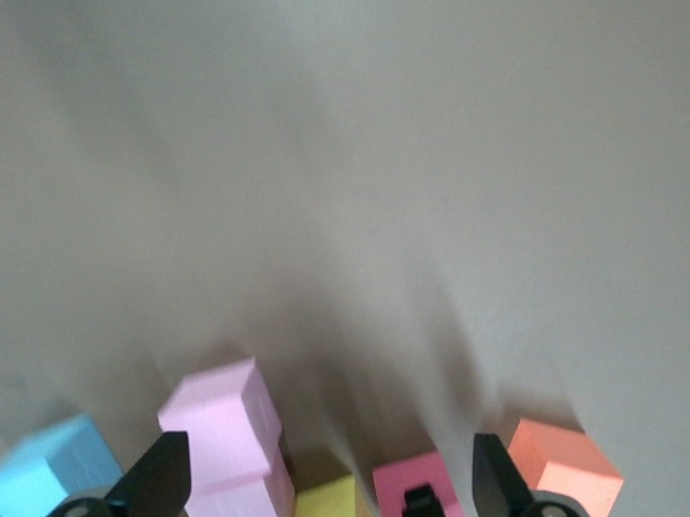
1. Is the gripper's aim off the pink block @ column 224, row 407 by no more than 0.04 m? (Y/N)
N
2. Calculate the end-effector-frame translation, excluding approach, that aligns the gripper with the purple block @ column 242, row 516. I need it in metres.
The move is 0.08 m to the left and 0.12 m down.
3. Is the gripper going to be short of the blue block @ column 66, row 459 even after moving 0.09 m in the direction it points? (Y/N)
Y
4. how far left or right do the fingers have to go to be in line with the blue block @ column 66, row 459
I need it in metres.
Around 0.21 m to the left.
5. What is the distance between the camera and the purple block @ column 242, row 516 (metres)?
Somewhere near 0.34 m.
